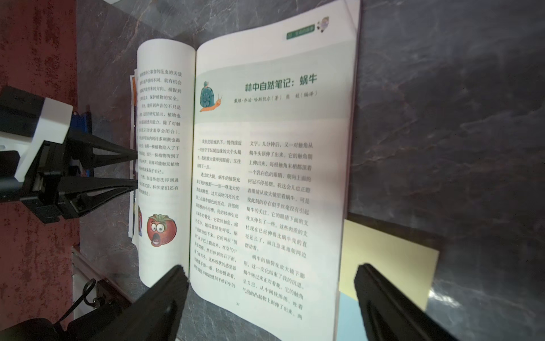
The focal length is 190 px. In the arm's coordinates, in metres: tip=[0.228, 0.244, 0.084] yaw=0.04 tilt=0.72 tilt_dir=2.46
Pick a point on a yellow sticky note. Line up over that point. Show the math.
Yellow sticky note: pixel (404, 261)
Where the gripper would land: (319, 234)
Error right in the picture: about 0.057 m
Error up in the picture: about -0.007 m
Picture right, in the arm's axes = (cos(yaw), sin(yaw)) = (cos(0.04), sin(0.04)) = (0.999, 0.040)
Picture up, in the arm's axes = (-sin(yaw), cos(yaw)) = (-0.040, 0.999)
Move = error right * picture right + error up * picture up = 0.057 * (0.999, 0.040) + (-0.007) * (-0.040, 0.999) = (0.057, -0.005) m
New position = tip + move = (0.228, 0.244) + (0.057, -0.005) = (0.285, 0.239) m
Distance to move = sqrt(0.057^2 + (-0.005)^2) = 0.057 m
Already lined up (within 0.02 m)? 0.057 >= 0.02, so no
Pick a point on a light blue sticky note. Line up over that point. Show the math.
Light blue sticky note: pixel (350, 329)
Where the gripper would land: (319, 234)
Error right in the picture: about 0.023 m
Error up in the picture: about -0.064 m
Picture right, in the arm's axes = (cos(yaw), sin(yaw)) = (cos(0.04), sin(0.04)) = (0.999, 0.040)
Picture up, in the arm's axes = (-sin(yaw), cos(yaw)) = (-0.040, 0.999)
Move = error right * picture right + error up * picture up = 0.023 * (0.999, 0.040) + (-0.064) * (-0.040, 0.999) = (0.026, -0.063) m
New position = tip + move = (0.228, 0.244) + (0.026, -0.063) = (0.254, 0.181) m
Distance to move = sqrt(0.026^2 + (-0.063)^2) = 0.068 m
Already lined up (within 0.02 m)? 0.068 >= 0.02, so no
